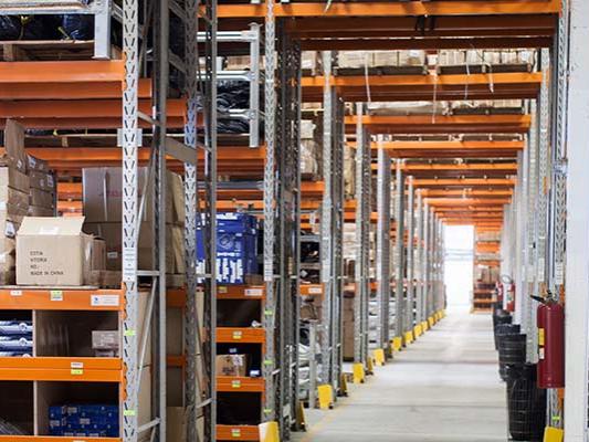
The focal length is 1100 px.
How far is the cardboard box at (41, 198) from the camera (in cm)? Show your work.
Endpoints: (29, 196), (56, 200)
Physical span ≈ 20.4 cm
Span in pixels = √((56 - 29)² + (200 - 196)²) = 27 px
Distance from the camera = focal length · physical span / span in pixels = 1100 · 20.4 / 27 = 831.1 cm
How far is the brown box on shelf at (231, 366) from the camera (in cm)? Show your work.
Endpoints: (215, 365), (246, 365)
Physical span ≈ 31.3 cm
Span in pixels = 246 - 215 = 31 px
Distance from the camera = focal length · physical span / span in pixels = 1100 · 31.3 / 31 = 1110.6 cm
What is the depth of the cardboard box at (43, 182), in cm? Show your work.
Endpoints: (29, 180), (56, 182)
Physical span ≈ 20.2 cm
Span in pixels = √((56 - 29)² + (182 - 180)²) = 27 px
Distance from the camera = focal length · physical span / span in pixels = 1100 · 20.2 / 27 = 823.0 cm
